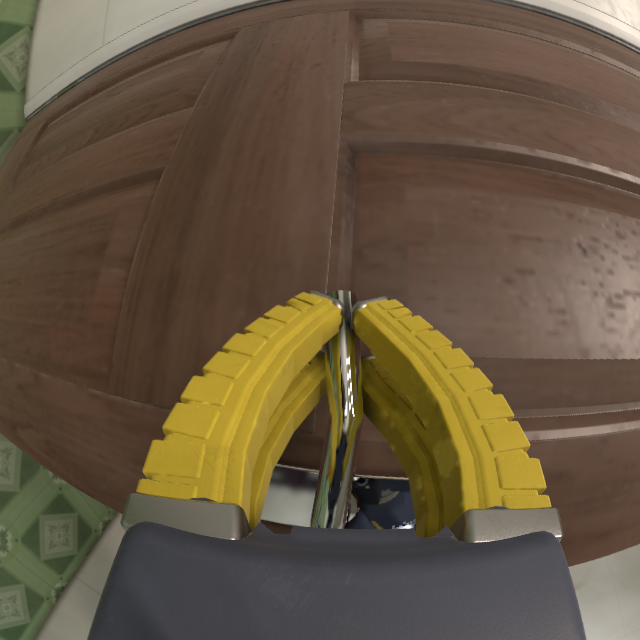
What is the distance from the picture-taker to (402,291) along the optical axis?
8.03 inches

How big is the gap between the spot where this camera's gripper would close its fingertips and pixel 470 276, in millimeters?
112

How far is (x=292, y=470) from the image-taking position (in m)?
0.179

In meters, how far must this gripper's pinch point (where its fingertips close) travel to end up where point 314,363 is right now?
0.018

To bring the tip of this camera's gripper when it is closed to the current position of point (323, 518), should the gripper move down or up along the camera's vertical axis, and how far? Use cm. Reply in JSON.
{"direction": "down", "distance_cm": 7.5}

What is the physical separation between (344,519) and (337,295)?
3.97 inches

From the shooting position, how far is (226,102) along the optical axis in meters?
0.286

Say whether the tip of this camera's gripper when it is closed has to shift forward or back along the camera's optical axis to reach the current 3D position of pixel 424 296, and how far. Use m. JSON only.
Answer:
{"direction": "forward", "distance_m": 0.054}

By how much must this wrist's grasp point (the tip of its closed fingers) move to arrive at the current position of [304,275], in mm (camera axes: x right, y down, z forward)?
(-22, -40, 68)

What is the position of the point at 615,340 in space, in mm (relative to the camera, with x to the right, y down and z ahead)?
(224, 16, 163)

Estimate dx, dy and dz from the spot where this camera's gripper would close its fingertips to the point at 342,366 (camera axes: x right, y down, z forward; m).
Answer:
(-0.002, 0.010, -0.015)

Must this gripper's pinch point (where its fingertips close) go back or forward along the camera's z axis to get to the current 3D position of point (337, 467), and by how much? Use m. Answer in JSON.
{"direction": "back", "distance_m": 0.027}

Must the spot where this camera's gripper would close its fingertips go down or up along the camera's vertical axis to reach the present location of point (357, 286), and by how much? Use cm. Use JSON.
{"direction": "up", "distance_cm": 3.3}

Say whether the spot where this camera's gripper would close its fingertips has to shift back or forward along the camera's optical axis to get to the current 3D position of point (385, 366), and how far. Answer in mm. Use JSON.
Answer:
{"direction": "back", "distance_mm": 31}

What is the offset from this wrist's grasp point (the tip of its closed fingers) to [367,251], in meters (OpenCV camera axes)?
(0.023, -0.059, 0.076)

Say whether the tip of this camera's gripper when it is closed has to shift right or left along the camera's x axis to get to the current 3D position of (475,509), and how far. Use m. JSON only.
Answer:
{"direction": "right", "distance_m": 0.021}

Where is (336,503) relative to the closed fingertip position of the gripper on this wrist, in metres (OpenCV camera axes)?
(-0.004, 0.067, -0.030)

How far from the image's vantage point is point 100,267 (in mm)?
263
